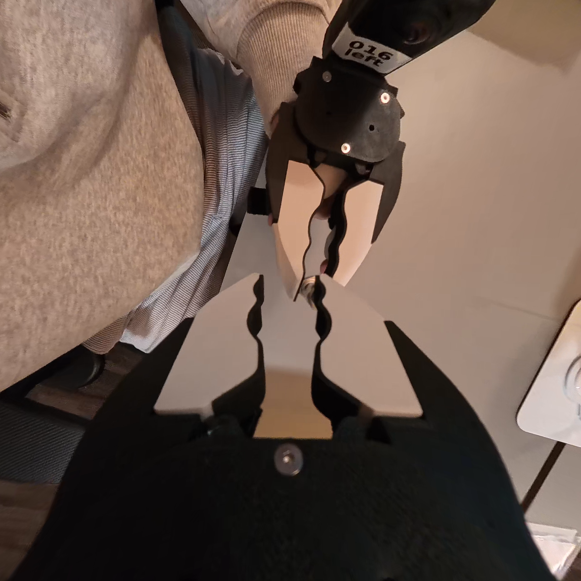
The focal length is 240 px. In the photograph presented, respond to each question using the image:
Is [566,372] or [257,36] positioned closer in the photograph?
[257,36]

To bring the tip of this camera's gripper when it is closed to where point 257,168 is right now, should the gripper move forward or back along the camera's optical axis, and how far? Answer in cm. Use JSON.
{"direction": "forward", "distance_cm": 22.3}

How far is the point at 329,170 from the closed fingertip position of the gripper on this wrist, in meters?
0.093

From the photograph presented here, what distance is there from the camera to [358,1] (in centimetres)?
10.4

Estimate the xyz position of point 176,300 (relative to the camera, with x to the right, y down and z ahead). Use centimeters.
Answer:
(-17.0, 1.5, 36.2)

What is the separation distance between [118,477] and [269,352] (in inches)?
10.68

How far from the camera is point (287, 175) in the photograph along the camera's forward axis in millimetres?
159

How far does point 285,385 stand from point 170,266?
0.208 meters

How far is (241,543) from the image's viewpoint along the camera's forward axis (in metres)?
0.040

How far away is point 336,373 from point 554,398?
1.684 feet

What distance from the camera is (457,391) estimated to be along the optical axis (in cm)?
7.0

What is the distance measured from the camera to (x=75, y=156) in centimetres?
19.1

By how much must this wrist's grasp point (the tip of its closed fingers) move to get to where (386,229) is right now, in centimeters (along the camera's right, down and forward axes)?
(12.1, -6.9, 16.1)

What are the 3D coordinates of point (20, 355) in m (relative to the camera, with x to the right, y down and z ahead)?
(-0.167, 0.040, 0.150)

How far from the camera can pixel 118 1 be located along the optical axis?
173 mm

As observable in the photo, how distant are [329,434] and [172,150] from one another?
15.96 inches

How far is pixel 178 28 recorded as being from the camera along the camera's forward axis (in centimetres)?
28.6

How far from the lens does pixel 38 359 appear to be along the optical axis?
0.525 ft

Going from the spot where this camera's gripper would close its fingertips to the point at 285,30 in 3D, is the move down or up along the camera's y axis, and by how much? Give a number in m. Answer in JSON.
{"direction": "up", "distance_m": 0.190}

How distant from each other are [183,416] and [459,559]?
2.36 inches

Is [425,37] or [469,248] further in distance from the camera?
[469,248]

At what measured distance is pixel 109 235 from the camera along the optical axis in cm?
21.2

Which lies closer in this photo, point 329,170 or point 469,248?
point 329,170

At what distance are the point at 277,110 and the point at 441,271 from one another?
0.273 metres

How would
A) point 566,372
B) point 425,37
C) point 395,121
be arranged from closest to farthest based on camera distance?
1. point 425,37
2. point 395,121
3. point 566,372

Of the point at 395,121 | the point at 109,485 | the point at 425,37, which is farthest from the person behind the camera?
the point at 395,121

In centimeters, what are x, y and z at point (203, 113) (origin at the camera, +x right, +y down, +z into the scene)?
(-11.2, -22.8, 31.4)
